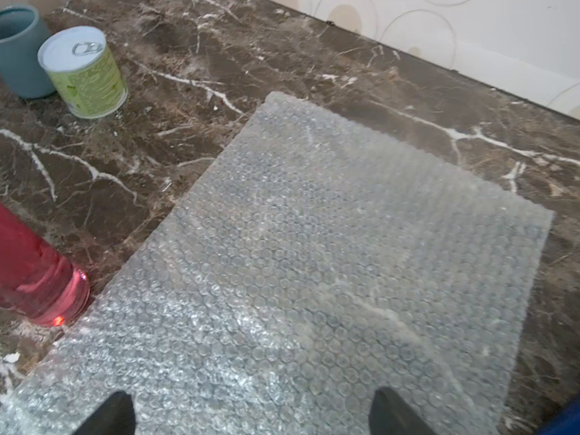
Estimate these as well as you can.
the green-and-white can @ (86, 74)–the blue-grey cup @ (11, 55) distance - 94 millimeters
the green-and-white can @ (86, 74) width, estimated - 71 millimeters
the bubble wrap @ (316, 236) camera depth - 299 millimeters
